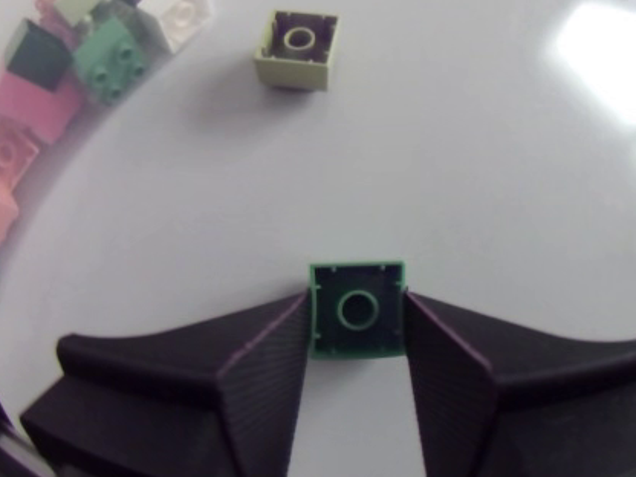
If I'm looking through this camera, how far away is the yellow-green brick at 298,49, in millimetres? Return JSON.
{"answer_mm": 129}

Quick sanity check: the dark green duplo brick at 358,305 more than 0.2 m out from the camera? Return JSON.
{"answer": false}

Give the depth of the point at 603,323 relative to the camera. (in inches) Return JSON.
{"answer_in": 4.9}

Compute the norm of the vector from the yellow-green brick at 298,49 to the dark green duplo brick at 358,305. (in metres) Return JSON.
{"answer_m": 0.104}

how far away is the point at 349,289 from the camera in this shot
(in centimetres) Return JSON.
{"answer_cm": 11.2}

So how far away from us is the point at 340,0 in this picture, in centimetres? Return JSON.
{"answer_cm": 15.7}

